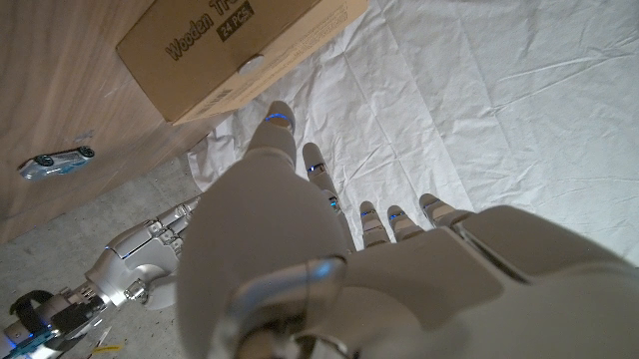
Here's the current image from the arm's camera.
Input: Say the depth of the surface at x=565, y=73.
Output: Around 0.433 m.
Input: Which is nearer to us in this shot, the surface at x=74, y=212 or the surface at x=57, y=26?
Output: The surface at x=57, y=26.
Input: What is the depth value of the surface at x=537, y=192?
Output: Around 0.553 m.
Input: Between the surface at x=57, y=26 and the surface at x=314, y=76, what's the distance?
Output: Around 0.526 m.
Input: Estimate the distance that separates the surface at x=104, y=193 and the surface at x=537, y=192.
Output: Around 1.197 m.
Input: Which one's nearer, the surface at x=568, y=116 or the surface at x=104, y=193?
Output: The surface at x=568, y=116.
